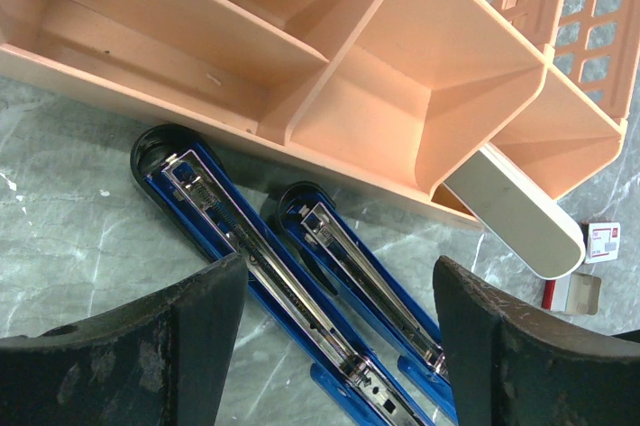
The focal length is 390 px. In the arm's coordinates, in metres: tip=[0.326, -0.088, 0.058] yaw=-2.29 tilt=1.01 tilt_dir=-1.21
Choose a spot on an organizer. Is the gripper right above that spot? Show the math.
Organizer: at (361, 88)
Going straight down, the gripper lands at: (296, 252)
Offset right in the picture ≈ 0.027 m
Offset up in the picture ≈ 0.075 m
Picture right, in the arm's axes = (cos(yaw), sin(yaw)) = (cos(-2.29), sin(-2.29)) = (-0.659, -0.752)
Picture up, in the arm's axes = (-sin(yaw), cos(yaw)) = (0.752, -0.659)
Move = offset right · picture right + offset up · picture up = 0.027 · (-0.659, -0.752) + 0.075 · (0.752, -0.659) = (0.039, -0.070) m
Target = tip + move = (0.326, -0.088) + (0.039, -0.070) = (0.365, -0.158) m
Distance to move = √(0.039² + (-0.070)²) = 0.080 m
Lined up (within 0.02 m)? 0.080 ≥ 0.02, so no
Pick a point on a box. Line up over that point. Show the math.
Box: at (600, 232)
Going straight down, the gripper lands at: (296, 252)
Offset right in the picture ≈ 0.328 m
Offset up in the picture ≈ -0.005 m (measured parallel to the ground, though from here the point appears above the landing spot)
Picture right, in the arm's axes = (cos(yaw), sin(yaw)) = (cos(-2.29), sin(-2.29)) = (-0.659, -0.752)
Picture up, in the arm's axes = (-sin(yaw), cos(yaw)) = (0.752, -0.659)
Move = offset right · picture right + offset up · picture up = 0.328 · (-0.659, -0.752) + (-0.005) · (0.752, -0.659) = (-0.220, -0.243) m
Target = tip + move = (0.326, -0.088) + (-0.220, -0.243) = (0.106, -0.331) m
Distance to move = √((-0.220)² + (-0.243)²) = 0.328 m
Lined up before the move (within 0.02 m)? 0.328 ≥ 0.02, so no
